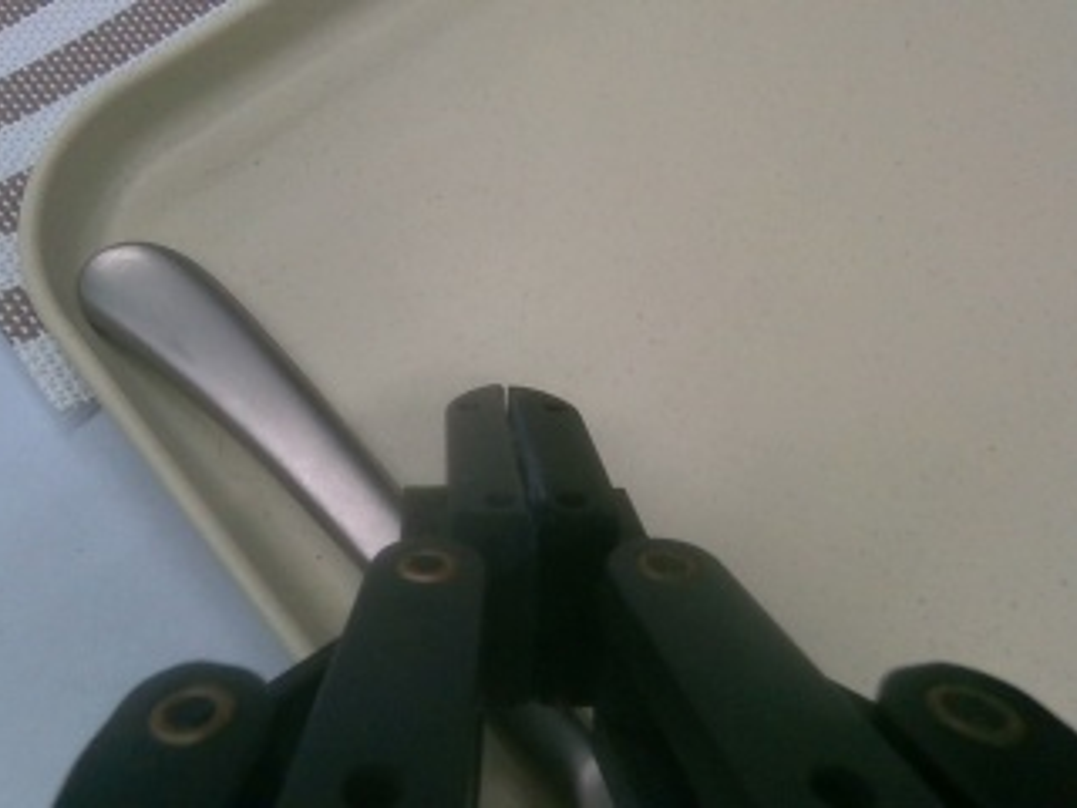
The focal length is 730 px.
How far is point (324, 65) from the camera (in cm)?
13.9
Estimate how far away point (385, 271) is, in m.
0.13
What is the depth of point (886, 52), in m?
0.14
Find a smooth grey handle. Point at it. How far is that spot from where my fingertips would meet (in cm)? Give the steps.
Where the fingertips would meet: at (496, 452), depth ≈ 11.4 cm
Smooth grey handle: at (159, 308), depth ≈ 11.9 cm
Forward = object depth - fingertip depth = 11.9 - 11.4 = 0.5 cm
Right of the fingertips ≈ -5.4 cm
Down from the fingertips ≈ -2.3 cm
Distance = √(forward² + right² + down²) = √(0.5² + (-5.4)² + (-2.3)²) = 5.9 cm
